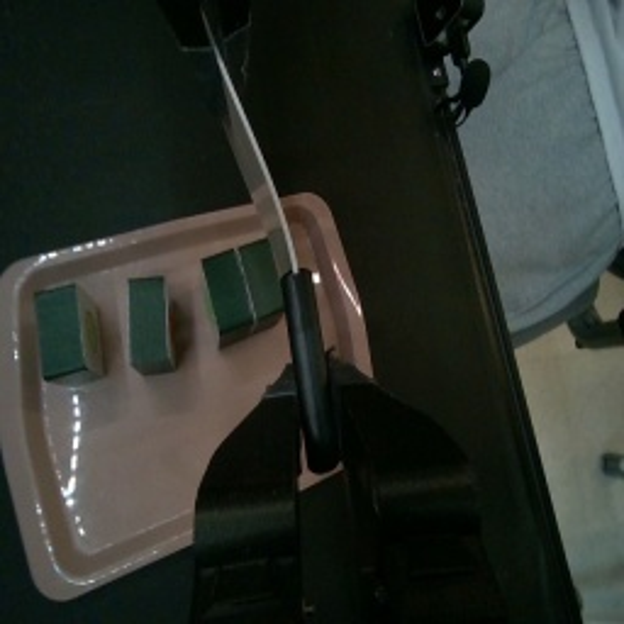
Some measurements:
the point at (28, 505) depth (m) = 0.202
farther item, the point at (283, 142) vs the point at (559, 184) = point at (559, 184)
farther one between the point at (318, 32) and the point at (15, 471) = point at (318, 32)
